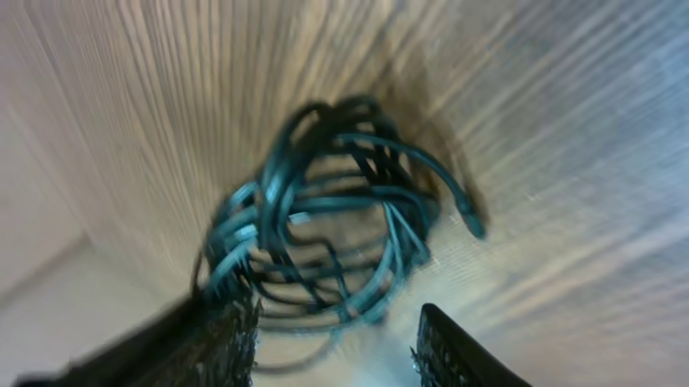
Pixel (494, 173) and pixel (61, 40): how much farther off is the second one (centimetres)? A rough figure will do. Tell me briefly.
The extra depth of pixel (61, 40) over pixel (494, 173) is 11 cm.
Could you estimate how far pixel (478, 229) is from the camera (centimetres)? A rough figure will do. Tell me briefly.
From the lens, pixel (478, 229) is about 18 cm away.
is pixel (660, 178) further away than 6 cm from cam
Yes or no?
yes
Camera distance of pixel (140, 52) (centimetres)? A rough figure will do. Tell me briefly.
In this image, the depth of pixel (140, 52) is roughly 22 cm.
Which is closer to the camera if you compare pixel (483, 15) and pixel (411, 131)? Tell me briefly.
Between pixel (483, 15) and pixel (411, 131), the one closer to the camera is pixel (483, 15).
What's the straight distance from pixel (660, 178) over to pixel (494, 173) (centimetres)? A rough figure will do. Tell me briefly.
From pixel (660, 178) to pixel (494, 173) it is 6 cm.
